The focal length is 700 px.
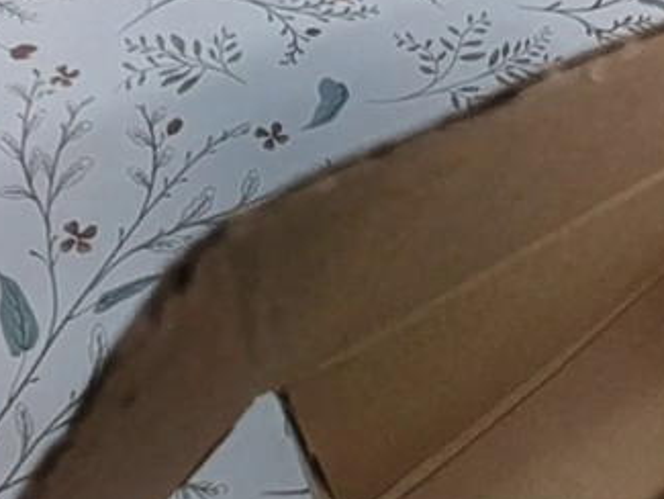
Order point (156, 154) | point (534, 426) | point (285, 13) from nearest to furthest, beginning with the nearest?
point (534, 426)
point (156, 154)
point (285, 13)

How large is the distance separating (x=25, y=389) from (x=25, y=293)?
35 mm

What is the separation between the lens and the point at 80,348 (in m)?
0.227

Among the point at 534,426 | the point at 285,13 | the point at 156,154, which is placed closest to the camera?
the point at 534,426

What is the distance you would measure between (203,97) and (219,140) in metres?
0.022

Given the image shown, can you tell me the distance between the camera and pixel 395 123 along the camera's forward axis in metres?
0.278

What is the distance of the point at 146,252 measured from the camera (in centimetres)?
24.3

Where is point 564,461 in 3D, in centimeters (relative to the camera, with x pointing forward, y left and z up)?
(21.1, -7.6, -6.9)

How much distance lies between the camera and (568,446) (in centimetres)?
21.3

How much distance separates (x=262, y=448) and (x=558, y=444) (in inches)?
3.83

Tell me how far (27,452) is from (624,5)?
342 millimetres

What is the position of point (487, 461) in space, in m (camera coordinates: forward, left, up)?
(0.209, -0.049, -0.067)

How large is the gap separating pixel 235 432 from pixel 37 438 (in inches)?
2.65

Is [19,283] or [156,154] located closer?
[19,283]

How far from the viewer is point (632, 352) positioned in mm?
228

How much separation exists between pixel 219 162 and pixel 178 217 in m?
0.027

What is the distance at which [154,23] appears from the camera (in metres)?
0.287

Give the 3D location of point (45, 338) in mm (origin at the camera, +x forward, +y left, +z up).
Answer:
(226, 99, -30)

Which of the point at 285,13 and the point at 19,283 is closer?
the point at 19,283

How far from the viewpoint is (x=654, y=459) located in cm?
21.4

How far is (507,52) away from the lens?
11.91 inches

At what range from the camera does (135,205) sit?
251mm
